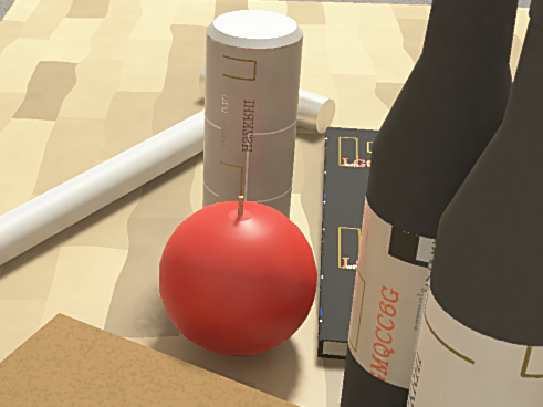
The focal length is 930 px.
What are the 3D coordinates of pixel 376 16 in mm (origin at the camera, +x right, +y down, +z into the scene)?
(104, -186, 940)

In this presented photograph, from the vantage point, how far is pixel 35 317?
19.24 inches

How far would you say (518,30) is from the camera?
36.21 inches

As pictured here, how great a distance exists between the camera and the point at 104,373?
0.417 metres

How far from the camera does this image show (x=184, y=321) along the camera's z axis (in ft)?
1.456

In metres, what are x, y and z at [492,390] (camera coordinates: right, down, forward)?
(0.074, 0.063, 0.319)

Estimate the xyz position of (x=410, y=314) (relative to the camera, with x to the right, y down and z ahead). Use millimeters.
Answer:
(56, 45, 380)

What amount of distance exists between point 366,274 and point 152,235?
0.686ft

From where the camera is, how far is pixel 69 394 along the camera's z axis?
0.403 metres

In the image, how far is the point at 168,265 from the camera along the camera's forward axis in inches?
17.58

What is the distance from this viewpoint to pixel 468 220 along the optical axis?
307 millimetres

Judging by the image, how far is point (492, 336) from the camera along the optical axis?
0.310m

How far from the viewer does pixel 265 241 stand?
438 millimetres

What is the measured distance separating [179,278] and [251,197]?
0.105m
